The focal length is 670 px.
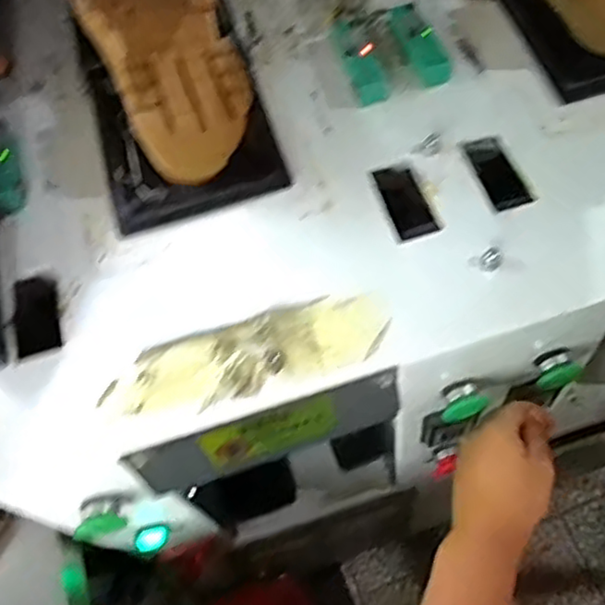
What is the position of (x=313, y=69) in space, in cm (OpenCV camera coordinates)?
(1.2, -22.1, 63.5)

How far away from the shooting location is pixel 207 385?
484 mm

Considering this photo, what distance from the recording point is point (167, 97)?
20.34 inches

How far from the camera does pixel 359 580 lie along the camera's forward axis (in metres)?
1.271

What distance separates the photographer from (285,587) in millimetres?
1004

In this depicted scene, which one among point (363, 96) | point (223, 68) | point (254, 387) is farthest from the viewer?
point (363, 96)

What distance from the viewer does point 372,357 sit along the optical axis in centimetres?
49.1

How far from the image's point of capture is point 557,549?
49.07 inches

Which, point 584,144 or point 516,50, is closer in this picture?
point 584,144

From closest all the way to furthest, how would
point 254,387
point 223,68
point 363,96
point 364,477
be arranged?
point 254,387, point 223,68, point 363,96, point 364,477

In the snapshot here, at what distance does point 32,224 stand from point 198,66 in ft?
0.642

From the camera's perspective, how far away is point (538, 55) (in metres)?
0.602

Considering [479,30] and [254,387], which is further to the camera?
[479,30]

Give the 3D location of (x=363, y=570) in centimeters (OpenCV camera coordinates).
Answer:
(12.0, 51.1, 128.2)

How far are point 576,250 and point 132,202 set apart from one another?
35.7cm

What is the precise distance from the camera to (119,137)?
60.8 centimetres

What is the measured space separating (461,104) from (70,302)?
1.217 ft

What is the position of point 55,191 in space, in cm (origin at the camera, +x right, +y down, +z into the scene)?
(-21.3, -9.7, 59.4)

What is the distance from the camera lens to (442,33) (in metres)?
0.630

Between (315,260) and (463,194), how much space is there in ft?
0.439

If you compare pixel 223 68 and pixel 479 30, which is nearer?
pixel 223 68

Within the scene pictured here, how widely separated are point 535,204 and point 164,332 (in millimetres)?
310

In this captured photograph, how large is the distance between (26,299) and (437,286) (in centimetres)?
34.2
